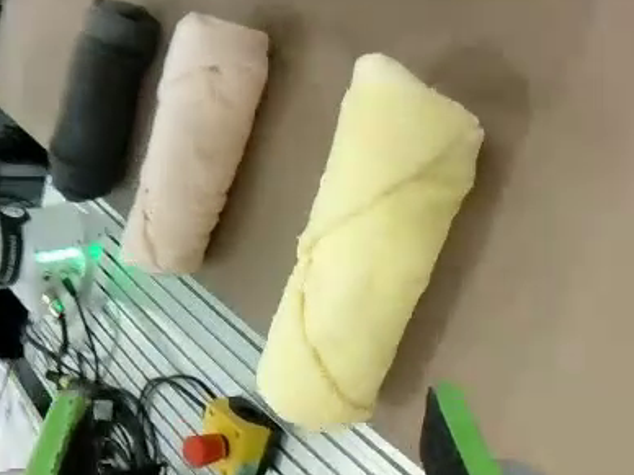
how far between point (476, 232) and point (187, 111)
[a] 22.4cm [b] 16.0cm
a
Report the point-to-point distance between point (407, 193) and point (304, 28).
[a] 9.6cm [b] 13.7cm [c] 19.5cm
c
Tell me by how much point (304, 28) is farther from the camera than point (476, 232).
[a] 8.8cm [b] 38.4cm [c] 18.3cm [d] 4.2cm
a
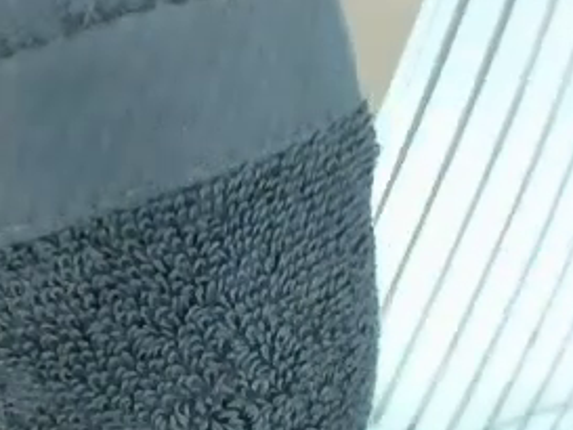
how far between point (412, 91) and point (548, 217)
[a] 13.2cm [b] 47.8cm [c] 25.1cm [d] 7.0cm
a
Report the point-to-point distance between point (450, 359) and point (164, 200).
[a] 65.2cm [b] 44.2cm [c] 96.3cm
b
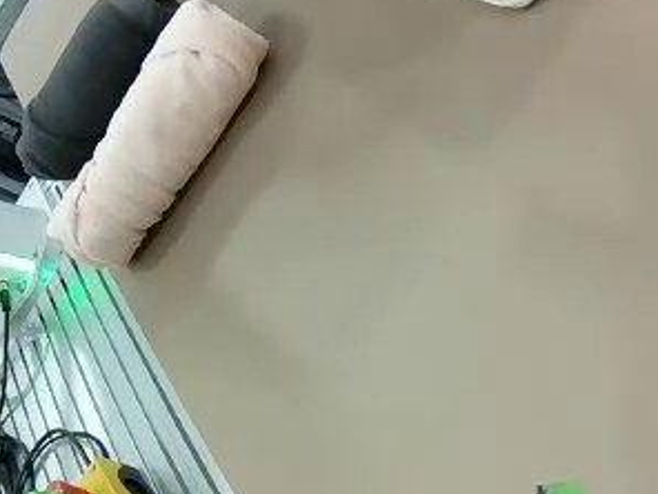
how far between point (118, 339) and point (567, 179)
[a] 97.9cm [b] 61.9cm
b
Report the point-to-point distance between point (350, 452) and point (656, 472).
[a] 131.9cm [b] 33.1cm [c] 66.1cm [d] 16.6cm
d
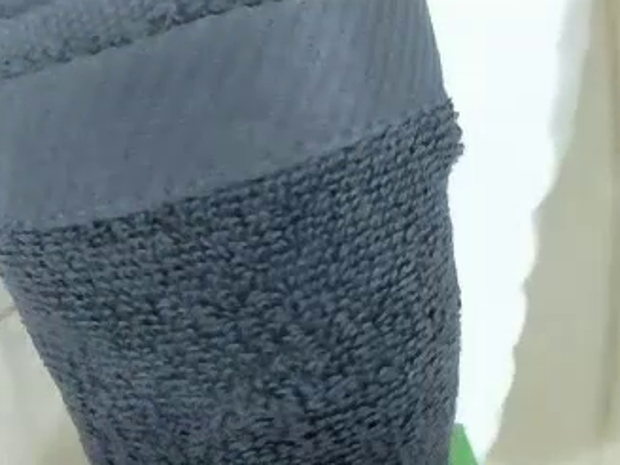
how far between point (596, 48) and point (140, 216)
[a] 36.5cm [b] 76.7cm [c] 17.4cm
c
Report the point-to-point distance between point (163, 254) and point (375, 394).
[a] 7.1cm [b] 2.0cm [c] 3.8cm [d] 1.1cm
c
